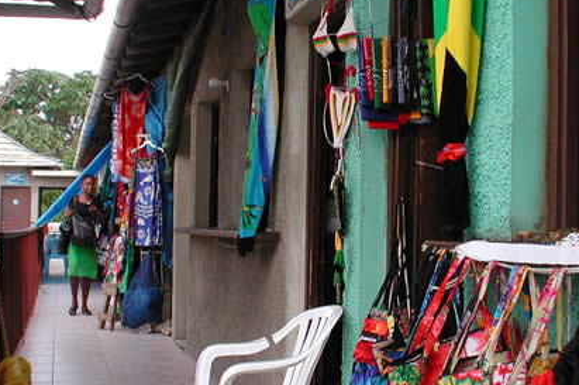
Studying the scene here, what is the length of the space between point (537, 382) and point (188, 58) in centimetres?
625

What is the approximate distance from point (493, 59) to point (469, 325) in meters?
0.85

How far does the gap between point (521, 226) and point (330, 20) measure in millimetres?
2077

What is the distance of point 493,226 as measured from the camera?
2.49 m

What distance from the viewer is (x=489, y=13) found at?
8.28 ft

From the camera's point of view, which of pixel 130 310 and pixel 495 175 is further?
pixel 130 310

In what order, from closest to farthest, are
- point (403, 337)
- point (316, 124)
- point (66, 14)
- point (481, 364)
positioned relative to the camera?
point (481, 364) → point (403, 337) → point (316, 124) → point (66, 14)

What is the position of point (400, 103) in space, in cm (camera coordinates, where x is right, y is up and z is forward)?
(42, 33, 303)

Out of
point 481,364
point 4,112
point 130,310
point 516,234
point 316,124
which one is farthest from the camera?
point 4,112

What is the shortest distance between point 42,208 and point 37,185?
5.37 metres

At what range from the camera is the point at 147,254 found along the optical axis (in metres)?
9.23

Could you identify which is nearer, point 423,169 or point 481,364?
point 481,364

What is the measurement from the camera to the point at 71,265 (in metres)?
10.1

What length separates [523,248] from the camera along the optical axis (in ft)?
6.59

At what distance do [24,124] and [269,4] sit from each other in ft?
110

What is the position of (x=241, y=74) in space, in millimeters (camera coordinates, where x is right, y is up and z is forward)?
(-362, 897, 6143)

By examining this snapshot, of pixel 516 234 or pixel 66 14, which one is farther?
pixel 66 14

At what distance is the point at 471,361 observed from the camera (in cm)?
213

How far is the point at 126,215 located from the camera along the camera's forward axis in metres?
9.67

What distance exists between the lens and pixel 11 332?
6814mm

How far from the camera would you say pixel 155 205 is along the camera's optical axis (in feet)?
29.7

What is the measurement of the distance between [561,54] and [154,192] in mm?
7107

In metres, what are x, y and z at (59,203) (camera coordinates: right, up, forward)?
(-3.51, -0.18, 12.37)
